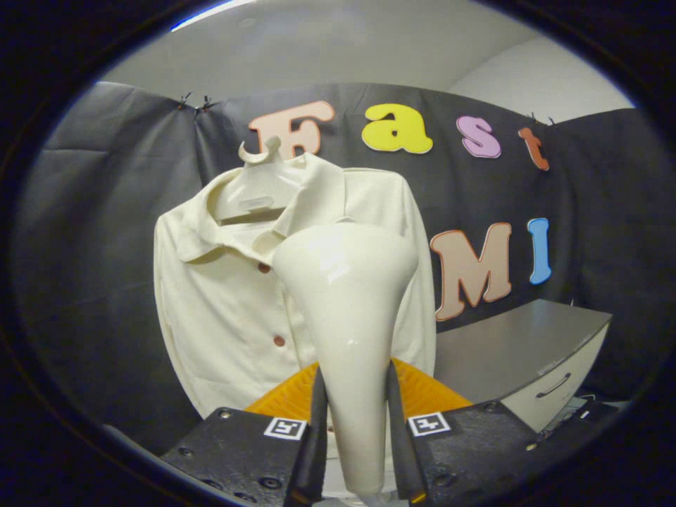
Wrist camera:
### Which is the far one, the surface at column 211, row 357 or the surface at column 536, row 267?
surface at column 536, row 267

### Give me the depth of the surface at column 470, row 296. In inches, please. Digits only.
25.4

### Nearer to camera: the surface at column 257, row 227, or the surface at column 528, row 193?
surface at column 257, row 227

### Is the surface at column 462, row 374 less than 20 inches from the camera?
yes

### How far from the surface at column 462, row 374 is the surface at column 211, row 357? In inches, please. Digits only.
16.0

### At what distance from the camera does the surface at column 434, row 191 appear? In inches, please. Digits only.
24.8

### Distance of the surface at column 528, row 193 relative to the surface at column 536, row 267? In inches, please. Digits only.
13.5

